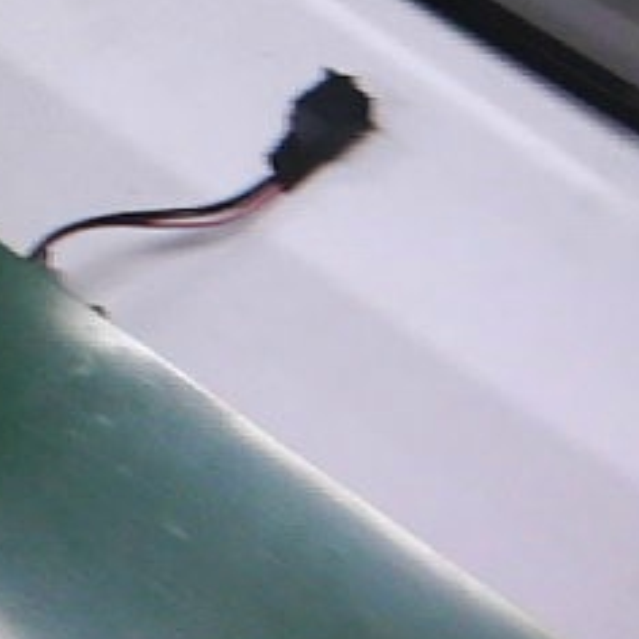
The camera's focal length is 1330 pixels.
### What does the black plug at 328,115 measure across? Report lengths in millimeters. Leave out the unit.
21

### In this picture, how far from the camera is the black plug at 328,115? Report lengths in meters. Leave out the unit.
0.416

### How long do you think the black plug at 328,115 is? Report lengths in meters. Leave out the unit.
0.037

